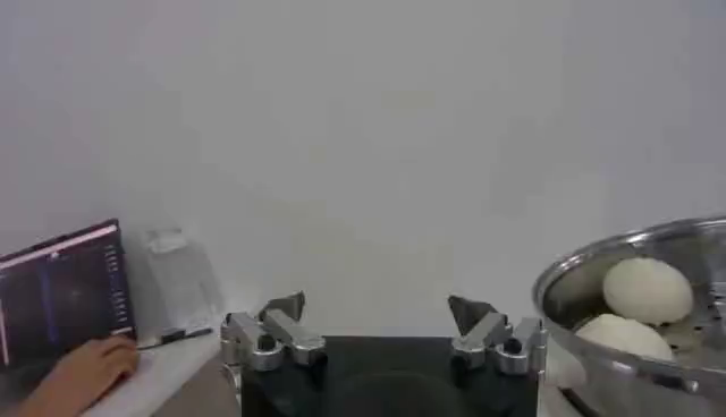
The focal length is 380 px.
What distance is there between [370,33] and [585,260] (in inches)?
18.90

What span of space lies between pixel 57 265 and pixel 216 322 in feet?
1.209

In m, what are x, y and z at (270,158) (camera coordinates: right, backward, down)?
(-0.171, -0.711, -0.097)

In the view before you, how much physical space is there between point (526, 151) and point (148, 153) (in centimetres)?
72.2

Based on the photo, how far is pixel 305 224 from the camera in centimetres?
72.1

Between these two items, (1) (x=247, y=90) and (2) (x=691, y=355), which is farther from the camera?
(1) (x=247, y=90)

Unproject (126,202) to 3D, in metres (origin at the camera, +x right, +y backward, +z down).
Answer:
(-0.495, -0.786, -0.014)

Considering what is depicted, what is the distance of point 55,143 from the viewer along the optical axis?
79.5 cm

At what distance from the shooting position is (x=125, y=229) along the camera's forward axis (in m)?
0.792

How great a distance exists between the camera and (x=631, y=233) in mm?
424

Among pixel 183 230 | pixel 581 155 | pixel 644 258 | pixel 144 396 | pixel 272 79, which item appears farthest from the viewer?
pixel 183 230

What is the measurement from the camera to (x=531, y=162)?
61.8 cm

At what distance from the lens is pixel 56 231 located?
832mm

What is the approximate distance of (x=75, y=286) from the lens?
754 mm

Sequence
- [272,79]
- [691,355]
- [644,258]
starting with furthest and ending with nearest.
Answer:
[272,79], [644,258], [691,355]

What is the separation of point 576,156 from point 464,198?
0.617 feet

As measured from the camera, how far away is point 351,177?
0.687 m

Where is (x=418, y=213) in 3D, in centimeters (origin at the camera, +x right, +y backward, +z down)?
(10.3, -67.5, 0.8)

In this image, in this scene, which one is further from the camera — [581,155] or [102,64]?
[102,64]

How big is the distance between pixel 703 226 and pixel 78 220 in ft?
3.511

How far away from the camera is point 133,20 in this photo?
0.716m

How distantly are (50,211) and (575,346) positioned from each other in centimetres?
102.0

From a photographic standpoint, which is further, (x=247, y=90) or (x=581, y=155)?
(x=247, y=90)
